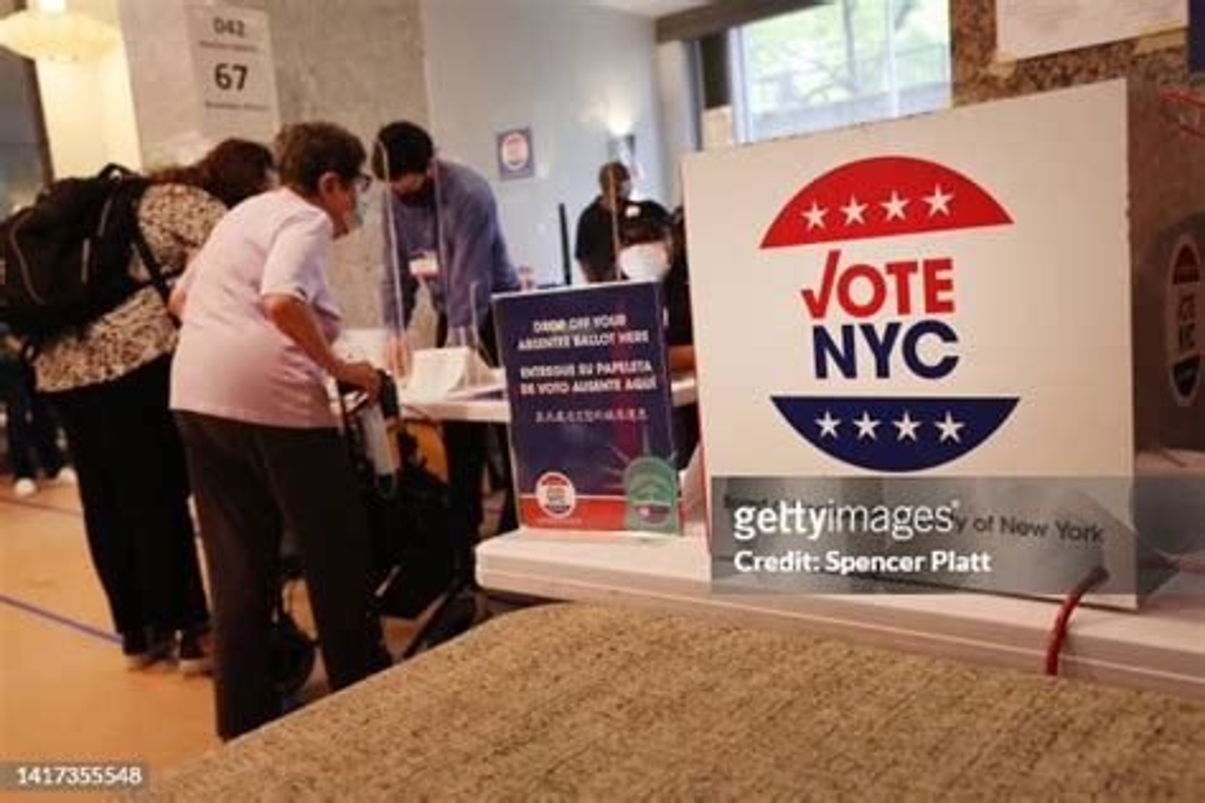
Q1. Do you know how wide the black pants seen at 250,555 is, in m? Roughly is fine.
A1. 0.4 m

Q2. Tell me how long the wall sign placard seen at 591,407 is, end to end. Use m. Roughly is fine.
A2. 0.3 m

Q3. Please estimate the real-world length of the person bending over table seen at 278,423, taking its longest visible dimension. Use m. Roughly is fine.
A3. 1.4 m

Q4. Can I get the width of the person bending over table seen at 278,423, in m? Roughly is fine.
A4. 0.5 m

